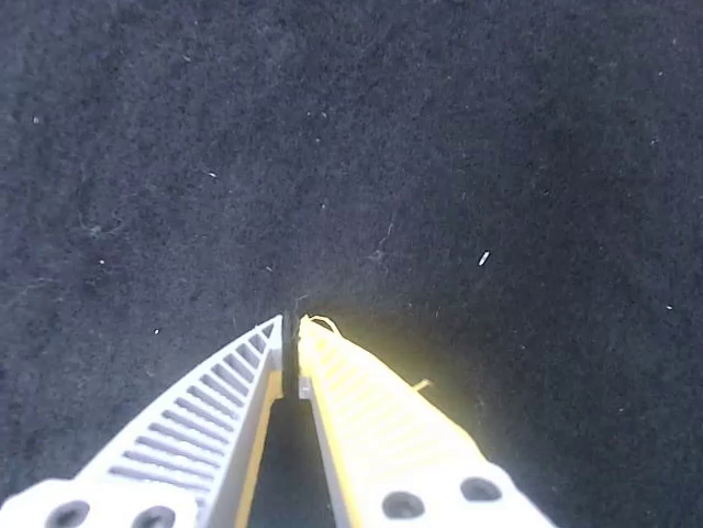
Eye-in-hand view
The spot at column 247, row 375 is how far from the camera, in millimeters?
105 millimeters

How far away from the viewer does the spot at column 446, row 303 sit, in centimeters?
13.9 centimeters

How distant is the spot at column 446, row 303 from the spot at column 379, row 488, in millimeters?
72 millimeters

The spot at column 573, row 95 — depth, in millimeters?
147 millimeters

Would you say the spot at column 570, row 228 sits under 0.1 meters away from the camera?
no

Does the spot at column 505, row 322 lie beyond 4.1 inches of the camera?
yes

